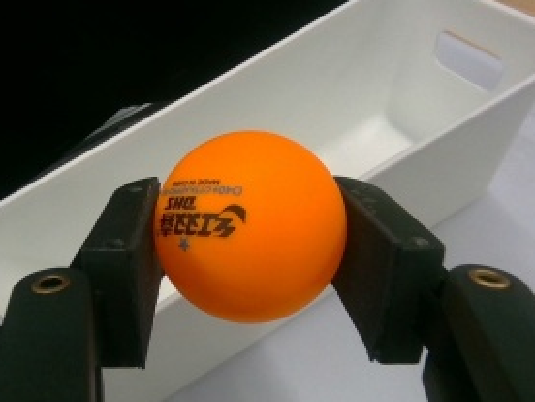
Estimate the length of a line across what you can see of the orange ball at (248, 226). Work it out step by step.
True size: about 3.9 cm
Edge pixels: (156, 226), (346, 226)
Size in pixels = 346 - 156 = 190 px
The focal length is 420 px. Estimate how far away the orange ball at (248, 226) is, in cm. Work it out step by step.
Distance = focal length * true size / size in pixels = 420 * 3.9 / 190 = 8.6 cm
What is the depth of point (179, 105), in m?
0.212
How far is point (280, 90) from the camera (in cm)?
23.6
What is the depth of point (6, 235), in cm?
21.3
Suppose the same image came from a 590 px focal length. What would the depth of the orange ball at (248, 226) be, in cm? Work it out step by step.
Distance = focal length * true size / size in pixels = 590 * 3.9 / 190 = 12.1 cm
